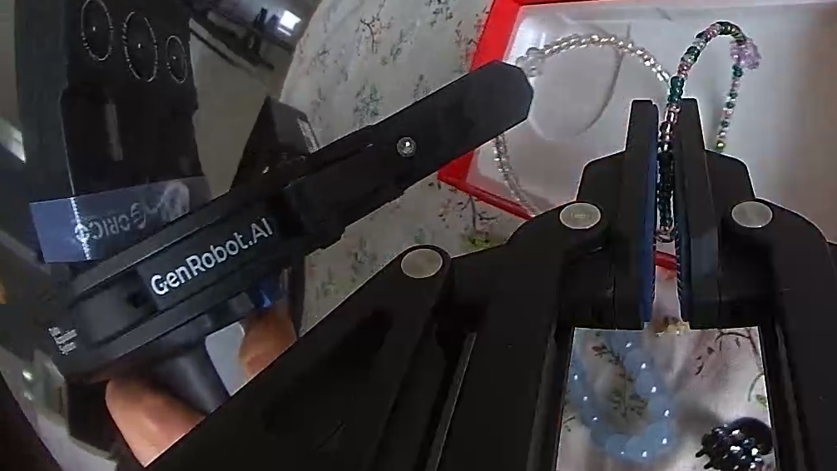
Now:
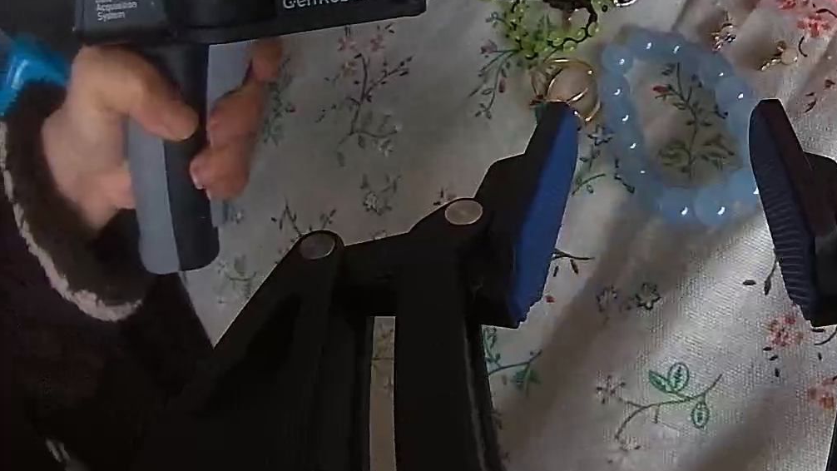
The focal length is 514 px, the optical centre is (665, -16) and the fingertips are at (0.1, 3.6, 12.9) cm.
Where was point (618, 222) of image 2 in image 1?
[591, 453]
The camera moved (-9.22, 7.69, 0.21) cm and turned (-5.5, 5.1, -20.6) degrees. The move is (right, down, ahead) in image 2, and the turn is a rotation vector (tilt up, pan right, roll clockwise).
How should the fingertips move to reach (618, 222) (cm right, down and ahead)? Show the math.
In image 1: (591, 453)
Lens distortion: too large to triangulate
Estimated depth: about 15.3 cm
Right of the camera: about -1.5 cm
Down from the camera: about 7.7 cm
Offset = (right, down, depth) - fingertips = (-1.5, 7.7, 15.3) - (0.1, 3.6, 12.9) = (-1.6, 4.1, 2.4) cm
Between the fingers? no
